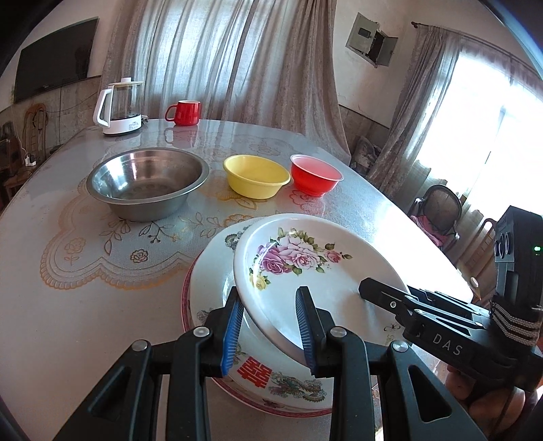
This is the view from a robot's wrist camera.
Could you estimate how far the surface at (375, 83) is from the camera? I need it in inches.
73.7 inches.
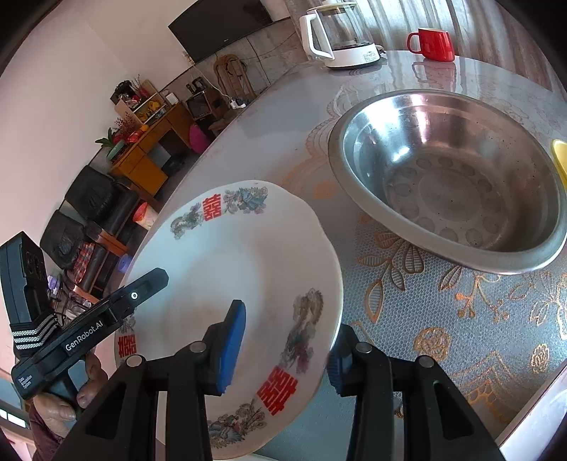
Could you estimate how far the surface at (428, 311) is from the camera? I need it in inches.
3.9 inches.
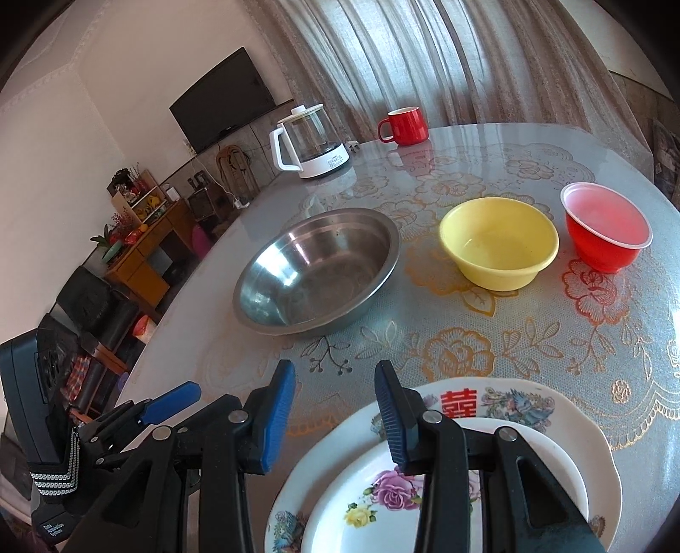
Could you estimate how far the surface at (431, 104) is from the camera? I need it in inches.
47.7 inches.
